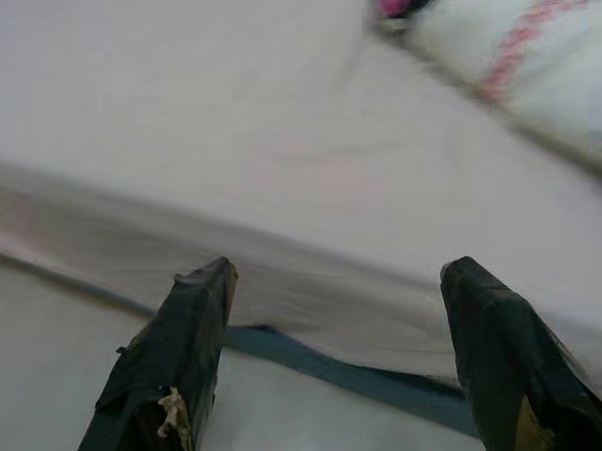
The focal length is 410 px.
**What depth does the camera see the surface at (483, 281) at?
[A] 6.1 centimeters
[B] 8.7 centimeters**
B

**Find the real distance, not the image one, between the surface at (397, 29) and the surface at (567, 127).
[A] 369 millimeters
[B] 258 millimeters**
B

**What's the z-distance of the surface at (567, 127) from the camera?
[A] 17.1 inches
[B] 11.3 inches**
A

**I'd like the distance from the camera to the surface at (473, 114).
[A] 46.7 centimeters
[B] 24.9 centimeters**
A

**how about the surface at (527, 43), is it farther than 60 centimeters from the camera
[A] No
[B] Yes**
A

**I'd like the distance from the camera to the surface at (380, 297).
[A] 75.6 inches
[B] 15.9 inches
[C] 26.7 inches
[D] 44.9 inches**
B

